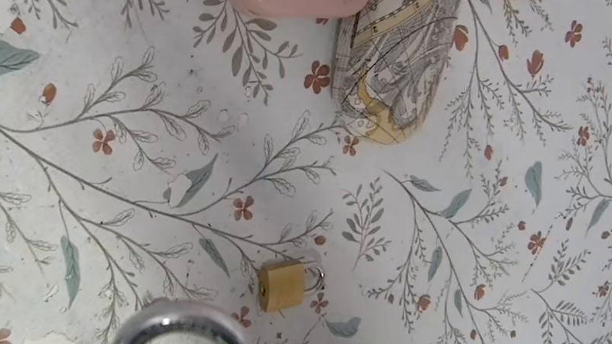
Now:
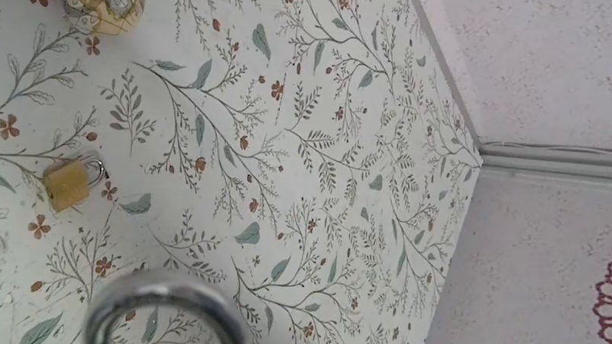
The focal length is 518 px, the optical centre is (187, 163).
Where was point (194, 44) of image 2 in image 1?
[457, 167]
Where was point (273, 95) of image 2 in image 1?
[530, 247]
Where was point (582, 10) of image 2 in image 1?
out of view
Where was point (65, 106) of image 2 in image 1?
[303, 201]
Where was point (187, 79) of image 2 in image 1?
[438, 204]
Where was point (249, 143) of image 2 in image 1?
[485, 294]
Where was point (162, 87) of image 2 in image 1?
[408, 206]
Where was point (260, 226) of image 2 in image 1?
out of view
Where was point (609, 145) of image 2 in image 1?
out of view
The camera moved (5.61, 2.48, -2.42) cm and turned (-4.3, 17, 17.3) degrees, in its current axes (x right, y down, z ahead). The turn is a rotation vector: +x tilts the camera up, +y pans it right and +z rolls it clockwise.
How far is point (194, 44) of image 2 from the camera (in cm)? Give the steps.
Same point in image 1: (457, 167)
Lens distortion: small, but non-square pixels can throw off triangulation
Depth by eye ≈ 40.1 cm
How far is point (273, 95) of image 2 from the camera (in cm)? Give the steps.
Same point in image 1: (530, 247)
Lens distortion: small
Corrected for the turn = (530, 247) rotated by (4.3, -17, -17.3) degrees = (344, 129)
Parallax in x = 344 - 273 = 71 px
Pixels from centre = 344 - 187 = 157 px
Depth = (focal length * move right - pixels from centre * move ahead) / parallax = (518 * 5.61 - 157 * (-2.42)) / 71 = (2905.98 - (-379.94)) / 71 = 3285.92 / 71 = 46.3 cm
